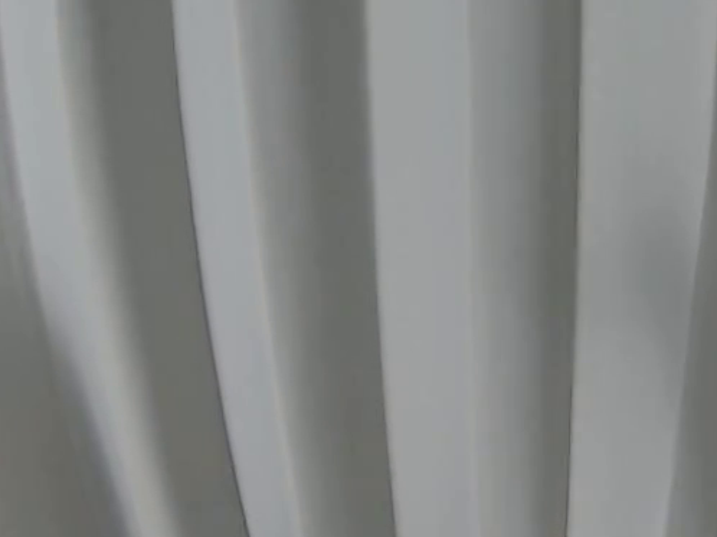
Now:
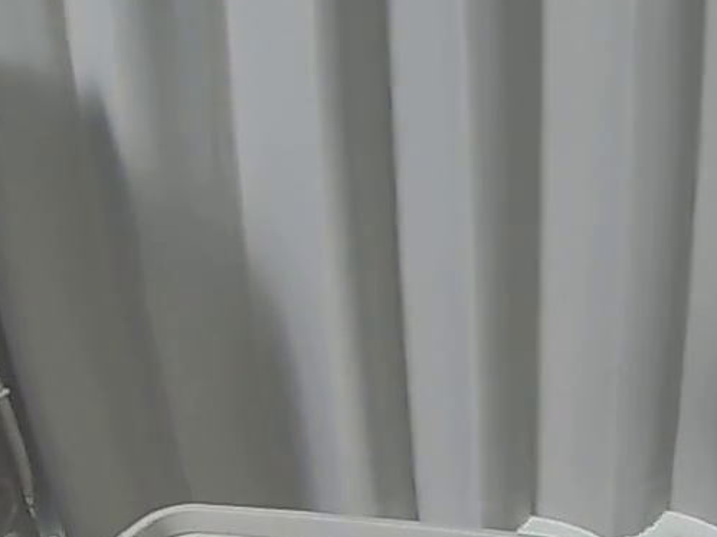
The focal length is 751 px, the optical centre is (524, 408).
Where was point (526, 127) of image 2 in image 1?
[345, 144]
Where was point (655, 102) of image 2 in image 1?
[506, 106]
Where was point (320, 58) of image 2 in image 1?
[76, 74]
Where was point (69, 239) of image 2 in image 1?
out of view
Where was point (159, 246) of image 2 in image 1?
out of view
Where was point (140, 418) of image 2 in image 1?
out of view
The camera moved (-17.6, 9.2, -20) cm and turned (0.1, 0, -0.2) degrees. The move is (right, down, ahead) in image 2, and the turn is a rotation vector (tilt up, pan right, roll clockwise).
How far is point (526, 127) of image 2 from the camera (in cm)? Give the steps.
Same point in image 1: (345, 144)
Lens distortion: too large to triangulate
Depth by eye ≈ 90.0 cm
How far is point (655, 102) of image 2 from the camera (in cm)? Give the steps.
Same point in image 1: (506, 106)
Lens distortion: too large to triangulate
Depth by eye ≈ 87.2 cm
